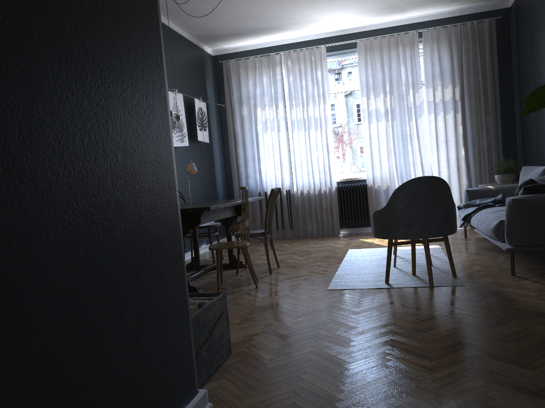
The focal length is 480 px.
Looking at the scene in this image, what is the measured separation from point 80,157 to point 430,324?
2100 millimetres

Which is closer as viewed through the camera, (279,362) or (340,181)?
(279,362)

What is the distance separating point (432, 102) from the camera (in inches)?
261

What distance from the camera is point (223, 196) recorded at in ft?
24.7

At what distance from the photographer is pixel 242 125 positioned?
7.30 m

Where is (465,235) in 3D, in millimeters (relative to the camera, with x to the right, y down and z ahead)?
(2294, 379, 5645)

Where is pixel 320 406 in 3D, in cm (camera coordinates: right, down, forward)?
(18, 76, 178)

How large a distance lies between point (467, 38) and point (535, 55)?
113 centimetres

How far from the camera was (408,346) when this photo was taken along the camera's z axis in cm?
231

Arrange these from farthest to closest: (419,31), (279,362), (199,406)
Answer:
(419,31)
(279,362)
(199,406)

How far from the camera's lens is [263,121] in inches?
284

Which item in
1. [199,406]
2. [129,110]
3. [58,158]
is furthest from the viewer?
[199,406]

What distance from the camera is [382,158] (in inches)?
267

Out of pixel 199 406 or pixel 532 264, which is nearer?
pixel 199 406

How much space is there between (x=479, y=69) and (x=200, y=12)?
3.74 metres

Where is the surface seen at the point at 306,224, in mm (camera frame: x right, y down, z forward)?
(514, 301, 7112)

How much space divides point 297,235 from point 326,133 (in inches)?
62.3

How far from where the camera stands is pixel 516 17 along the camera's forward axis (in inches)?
245

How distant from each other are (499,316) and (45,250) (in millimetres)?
2425

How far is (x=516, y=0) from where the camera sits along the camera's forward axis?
6160mm

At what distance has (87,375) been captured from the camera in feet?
3.91

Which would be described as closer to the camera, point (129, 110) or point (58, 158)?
point (58, 158)

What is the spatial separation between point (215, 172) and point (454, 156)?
3.46m
